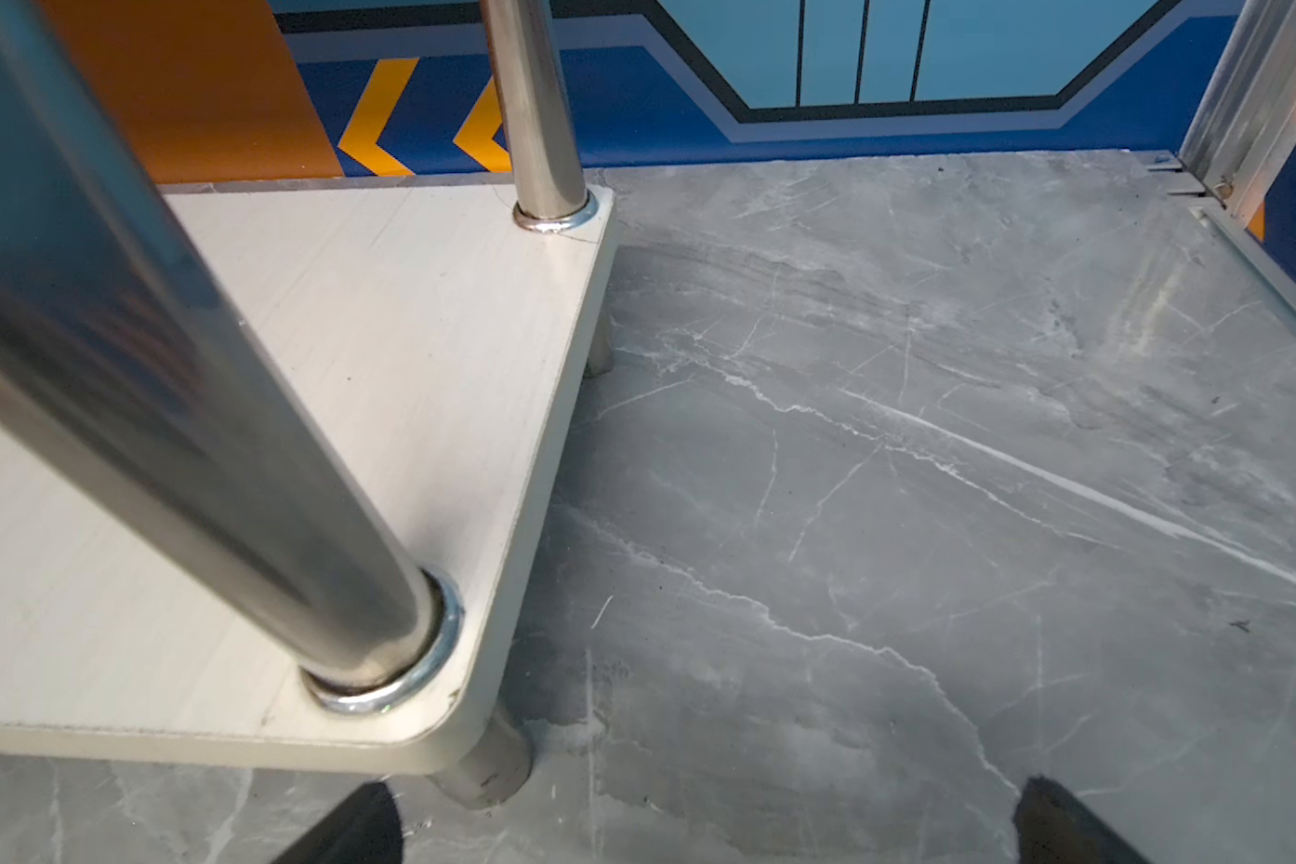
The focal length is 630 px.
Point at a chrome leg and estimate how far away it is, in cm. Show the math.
Location: (487, 777)
Edges: (457, 802), (522, 730)
Apparent size = √((522 − 457)² + (802 − 730)²) = 97 px
True size ≈ 2.4 cm
Depth = focal length × true size / apparent size = 630 × 2.4 / 97 = 15.6 cm
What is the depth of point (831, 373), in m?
0.265
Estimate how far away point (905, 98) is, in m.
0.402
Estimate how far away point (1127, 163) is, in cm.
36.6
